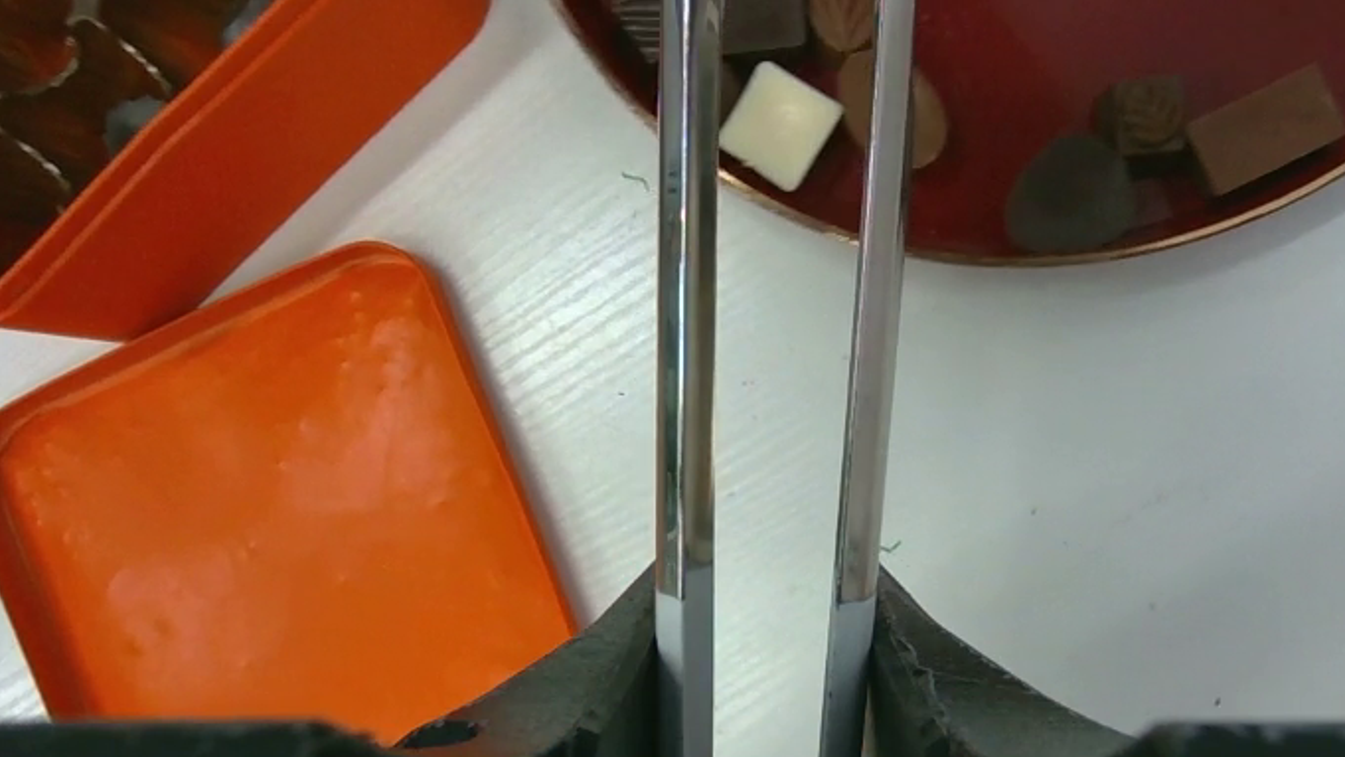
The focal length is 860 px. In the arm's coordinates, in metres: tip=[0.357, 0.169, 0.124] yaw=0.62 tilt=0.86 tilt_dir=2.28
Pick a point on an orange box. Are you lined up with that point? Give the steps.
Orange box: pixel (245, 504)
Going straight down, the gripper lands at: (808, 516)
Gap right in the picture ~ -0.190 m
Gap up in the picture ~ 0.003 m
Picture right, in the arm's axes = (cos(yaw), sin(yaw)) = (cos(0.62), sin(0.62)) = (0.814, 0.581)
Picture up, in the arm's axes = (-sin(yaw), cos(yaw)) = (-0.581, 0.814)
Move = gap right * picture right + gap up * picture up = -0.190 * (0.814, 0.581) + 0.003 * (-0.581, 0.814) = (-0.156, -0.108) m
Target = tip + move = (0.357, 0.169) + (-0.156, -0.108) = (0.201, 0.061) m
Length of the move = sqrt((-0.156)**2 + (-0.108)**2) = 0.190 m
Lined up (within 0.02 m)? 0.190 >= 0.02, so no
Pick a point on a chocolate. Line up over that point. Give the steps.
Chocolate: pixel (1274, 125)
Going straight down, the gripper lands at: (808, 516)
Gap right in the picture ~ 0.129 m
Gap up in the picture ~ 0.109 m
Picture right, in the arm's axes = (cos(yaw), sin(yaw)) = (cos(0.62), sin(0.62)) = (0.814, 0.581)
Picture up, in the arm's axes = (-sin(yaw), cos(yaw)) = (-0.581, 0.814)
Move = gap right * picture right + gap up * picture up = 0.129 * (0.814, 0.581) + 0.109 * (-0.581, 0.814) = (0.042, 0.164) m
Target = tip + move = (0.357, 0.169) + (0.042, 0.164) = (0.399, 0.333) m
Length of the move = sqrt(0.042**2 + 0.164**2) = 0.169 m
Lined up to begin with (within 0.02 m)? 0.169 >= 0.02, so no
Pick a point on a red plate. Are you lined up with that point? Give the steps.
Red plate: pixel (1020, 54)
Going straight down, the gripper lands at: (808, 516)
Gap right in the picture ~ 0.063 m
Gap up in the picture ~ 0.135 m
Picture right, in the arm's axes = (cos(yaw), sin(yaw)) = (cos(0.62), sin(0.62)) = (0.814, 0.581)
Picture up, in the arm's axes = (-sin(yaw), cos(yaw)) = (-0.581, 0.814)
Move = gap right * picture right + gap up * picture up = 0.063 * (0.814, 0.581) + 0.135 * (-0.581, 0.814) = (-0.027, 0.146) m
Target = tip + move = (0.357, 0.169) + (-0.027, 0.146) = (0.330, 0.315) m
Length of the move = sqrt((-0.027)**2 + 0.146**2) = 0.148 m
Lined up (within 0.02 m)? 0.148 >= 0.02, so no
